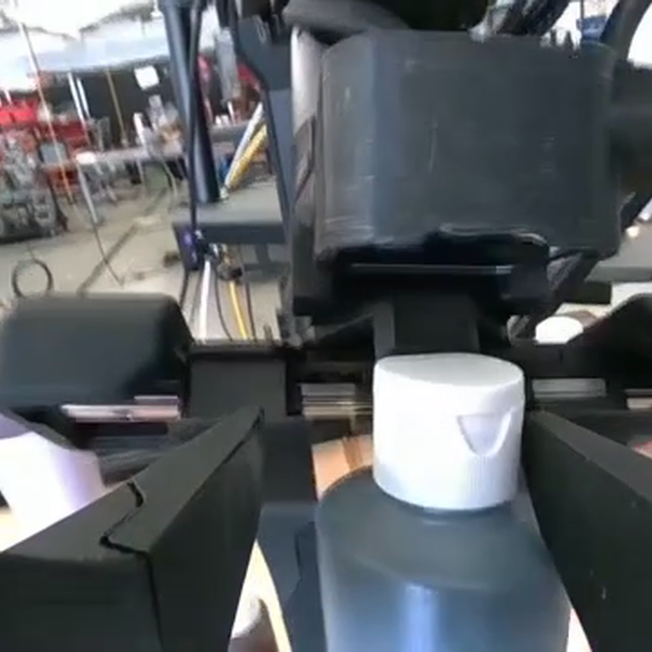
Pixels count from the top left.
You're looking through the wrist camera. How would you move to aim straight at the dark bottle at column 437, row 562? Right by 0.005m; down by 0.011m
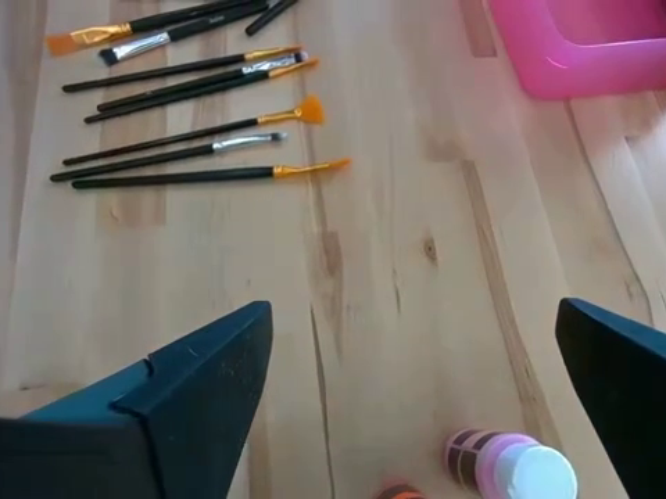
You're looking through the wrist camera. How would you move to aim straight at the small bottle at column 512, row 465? Right by 0.041m; down by 0.089m
